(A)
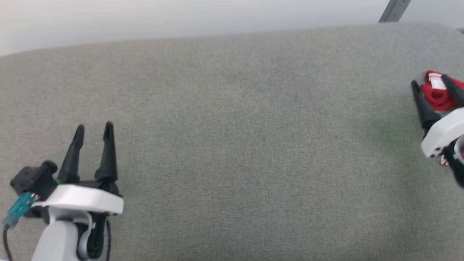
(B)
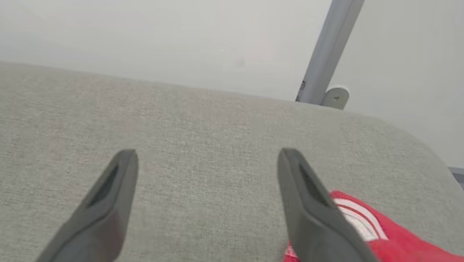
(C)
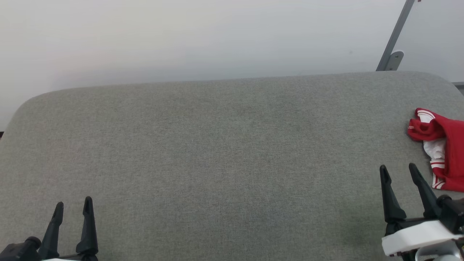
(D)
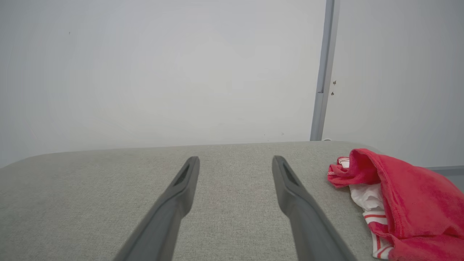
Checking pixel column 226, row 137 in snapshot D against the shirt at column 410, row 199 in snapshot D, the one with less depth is the shirt at column 410, row 199 in snapshot D.
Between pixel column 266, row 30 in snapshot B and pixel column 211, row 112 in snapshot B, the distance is 0.21 m.
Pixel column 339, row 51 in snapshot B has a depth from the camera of 0.58 m.
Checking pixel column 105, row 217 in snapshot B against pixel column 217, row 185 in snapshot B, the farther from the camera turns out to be pixel column 217, row 185 in snapshot B.
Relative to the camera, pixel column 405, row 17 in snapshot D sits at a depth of 0.53 m.
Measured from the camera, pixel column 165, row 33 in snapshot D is 0.54 m away.
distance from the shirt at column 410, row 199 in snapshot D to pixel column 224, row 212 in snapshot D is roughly 0.24 m
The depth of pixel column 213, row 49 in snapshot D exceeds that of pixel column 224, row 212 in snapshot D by 0.29 m.
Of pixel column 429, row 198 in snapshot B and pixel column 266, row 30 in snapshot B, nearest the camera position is pixel column 429, row 198 in snapshot B.
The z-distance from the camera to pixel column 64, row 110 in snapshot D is 0.64 m.
